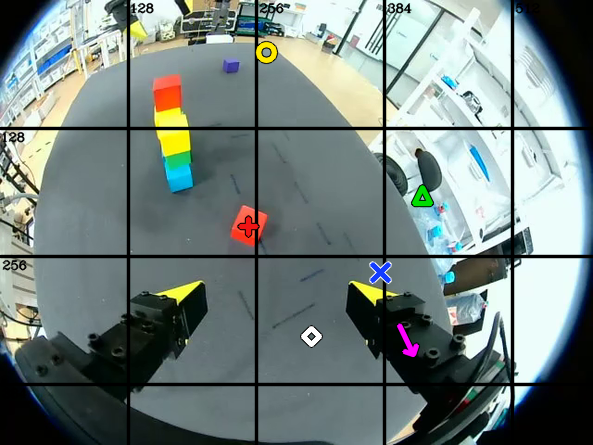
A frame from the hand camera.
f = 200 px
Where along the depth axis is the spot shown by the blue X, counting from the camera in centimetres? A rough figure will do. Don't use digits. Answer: Twenty-six centimetres.
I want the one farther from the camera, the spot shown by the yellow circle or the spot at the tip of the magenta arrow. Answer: The spot shown by the yellow circle.
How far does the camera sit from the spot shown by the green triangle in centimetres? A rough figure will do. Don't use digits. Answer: One hundred centimetres.
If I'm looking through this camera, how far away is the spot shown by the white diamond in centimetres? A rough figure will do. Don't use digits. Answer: Twenty centimetres.
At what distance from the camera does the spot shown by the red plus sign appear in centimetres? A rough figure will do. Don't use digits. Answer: Twenty centimetres.
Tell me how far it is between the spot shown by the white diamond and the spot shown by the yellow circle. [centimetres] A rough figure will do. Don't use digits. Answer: Seventy-five centimetres.
